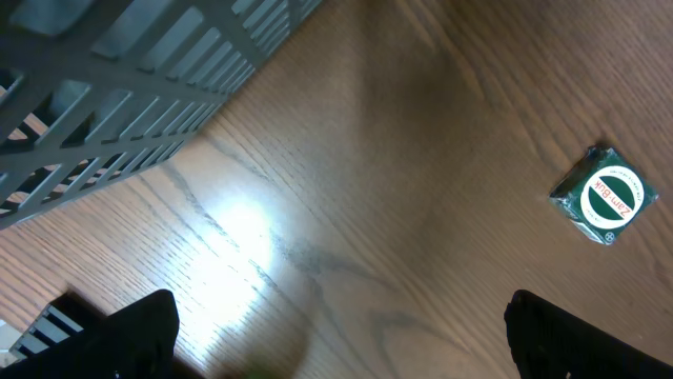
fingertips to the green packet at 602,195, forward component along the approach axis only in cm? approx. 19.9 centimeters
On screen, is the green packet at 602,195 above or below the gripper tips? above
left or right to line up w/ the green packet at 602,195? right
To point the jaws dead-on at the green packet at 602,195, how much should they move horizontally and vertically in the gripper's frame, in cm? 23.4 centimeters right, then 6.4 centimeters down
